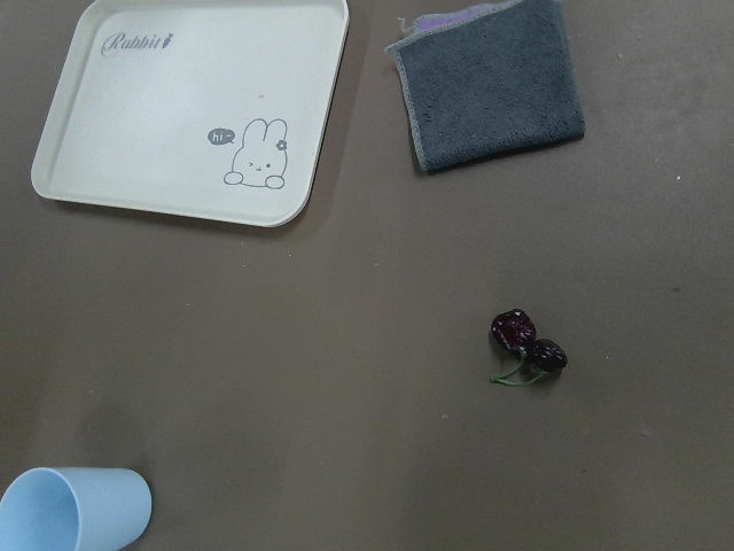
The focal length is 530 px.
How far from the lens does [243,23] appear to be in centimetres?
49.8

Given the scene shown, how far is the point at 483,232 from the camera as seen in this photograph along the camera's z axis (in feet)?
1.275

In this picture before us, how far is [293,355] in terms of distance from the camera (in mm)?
414

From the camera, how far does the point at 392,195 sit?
0.417 metres

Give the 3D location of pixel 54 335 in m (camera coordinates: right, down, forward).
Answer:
(-0.291, 0.057, 0.490)

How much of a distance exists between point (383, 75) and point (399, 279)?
17.5 centimetres

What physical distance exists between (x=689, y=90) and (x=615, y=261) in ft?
0.431

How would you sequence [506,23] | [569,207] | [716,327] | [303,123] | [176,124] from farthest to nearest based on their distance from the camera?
[176,124]
[303,123]
[506,23]
[569,207]
[716,327]

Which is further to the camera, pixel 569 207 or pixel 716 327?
pixel 569 207

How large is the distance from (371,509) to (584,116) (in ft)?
1.046

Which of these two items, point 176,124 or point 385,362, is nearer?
point 385,362

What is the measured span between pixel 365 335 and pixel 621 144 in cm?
22.8

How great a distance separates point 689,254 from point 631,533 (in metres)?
0.179

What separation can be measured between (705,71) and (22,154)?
2.053 ft

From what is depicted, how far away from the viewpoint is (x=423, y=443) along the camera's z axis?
0.370 meters

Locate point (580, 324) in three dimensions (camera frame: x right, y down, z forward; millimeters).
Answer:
(142, 34, 355)

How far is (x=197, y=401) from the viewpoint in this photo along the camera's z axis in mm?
431

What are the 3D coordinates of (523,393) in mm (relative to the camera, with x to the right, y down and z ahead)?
(104, 80, 357)

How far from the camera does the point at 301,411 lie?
1.320ft

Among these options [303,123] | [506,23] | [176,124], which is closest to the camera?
[506,23]

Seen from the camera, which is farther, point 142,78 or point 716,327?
point 142,78

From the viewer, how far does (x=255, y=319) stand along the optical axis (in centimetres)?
43.0

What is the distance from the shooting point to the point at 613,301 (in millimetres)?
352
